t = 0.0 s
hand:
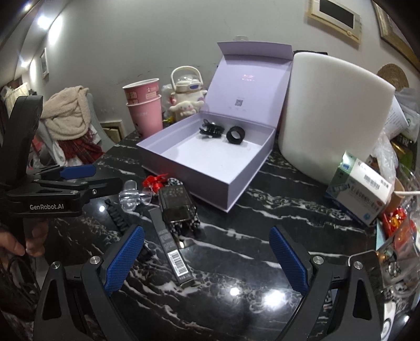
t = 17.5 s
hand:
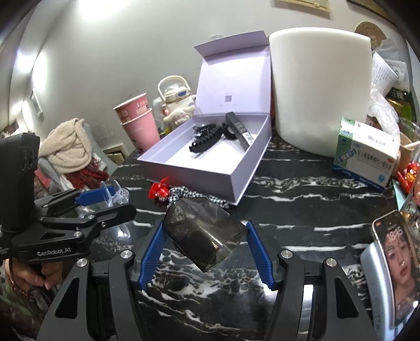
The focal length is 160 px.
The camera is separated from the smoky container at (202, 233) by 3 in.
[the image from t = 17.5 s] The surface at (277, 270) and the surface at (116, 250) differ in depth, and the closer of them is the surface at (277, 270).
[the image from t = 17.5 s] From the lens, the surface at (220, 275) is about 6 in away.
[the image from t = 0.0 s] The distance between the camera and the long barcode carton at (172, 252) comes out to 7 in.
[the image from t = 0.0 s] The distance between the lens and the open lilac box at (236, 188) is 10 in.
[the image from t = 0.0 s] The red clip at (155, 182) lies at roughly 11 in from the camera.
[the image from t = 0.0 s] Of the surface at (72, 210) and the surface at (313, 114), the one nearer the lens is the surface at (72, 210).
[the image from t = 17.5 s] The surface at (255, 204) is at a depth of 9 in.
